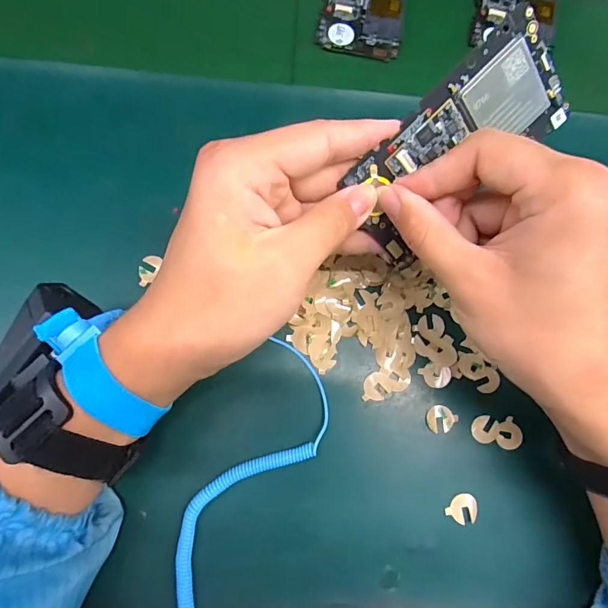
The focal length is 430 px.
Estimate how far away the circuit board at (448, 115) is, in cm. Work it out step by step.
Endpoints: (366, 234), (550, 53)
Physical span ≈ 13.6 cm
Apparent span = sqrt((550 - 366)^2 + (234 - 53)^2) = 258 px
Distance from the camera = focal length * physical span / apparent span = 430 * 13.6 / 258 = 22.7 cm
